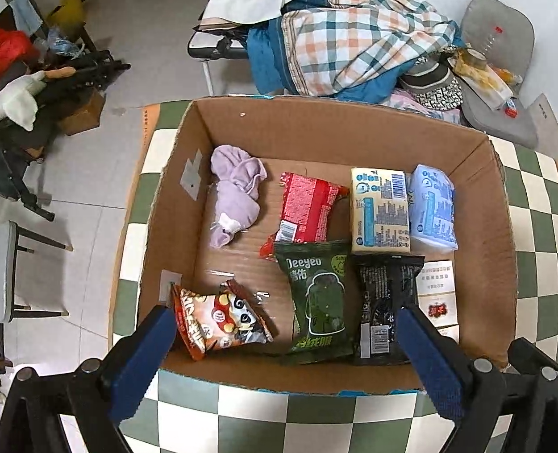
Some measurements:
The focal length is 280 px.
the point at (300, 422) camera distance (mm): 253
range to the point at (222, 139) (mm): 306
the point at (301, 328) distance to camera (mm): 242
